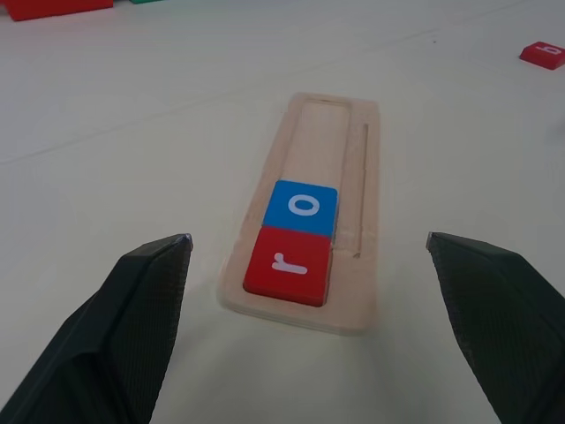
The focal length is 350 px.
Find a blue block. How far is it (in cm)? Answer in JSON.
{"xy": [301, 207], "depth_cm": 16.2}
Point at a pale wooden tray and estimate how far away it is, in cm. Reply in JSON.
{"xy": [327, 140], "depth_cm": 21.2}
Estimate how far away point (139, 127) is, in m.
0.222
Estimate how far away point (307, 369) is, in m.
0.123
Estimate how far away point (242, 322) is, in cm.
13.4
